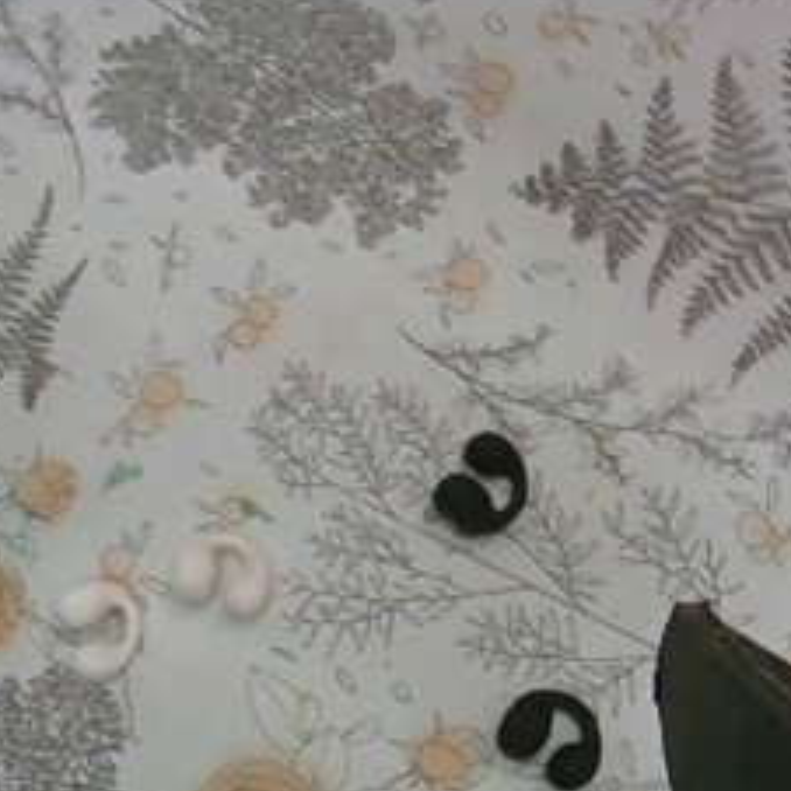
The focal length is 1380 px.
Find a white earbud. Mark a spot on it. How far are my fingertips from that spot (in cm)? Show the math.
Where the fingertips would meet: pixel (299, 647), depth ≈ 14.9 cm
White earbud: pixel (246, 593), depth ≈ 37.5 cm
Ahead = object depth - fingertip depth = 37.5 - 14.9 = 22.6 cm
Right of the fingertips ≈ -1.7 cm
Down from the fingertips ≈ 1.4 cm
Straight-line distance = √(ahead² + right² + down²) = √(22.6² + (-1.7)² + 1.4²) = 22.7 cm
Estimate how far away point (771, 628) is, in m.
0.35
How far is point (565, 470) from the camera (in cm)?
37.0
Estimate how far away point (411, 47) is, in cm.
40.8
